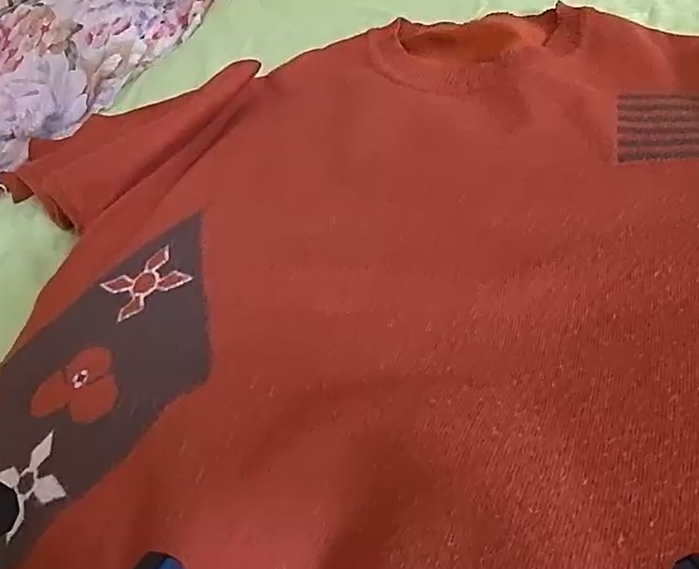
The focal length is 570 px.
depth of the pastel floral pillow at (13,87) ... 23.7 in
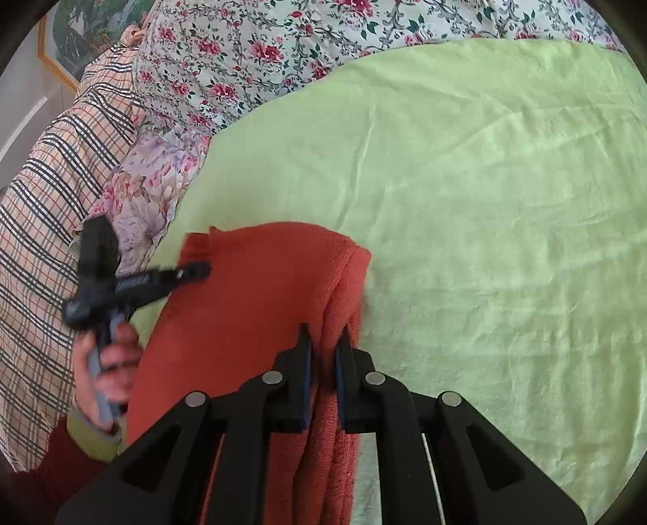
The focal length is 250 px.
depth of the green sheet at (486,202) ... 5.3 in
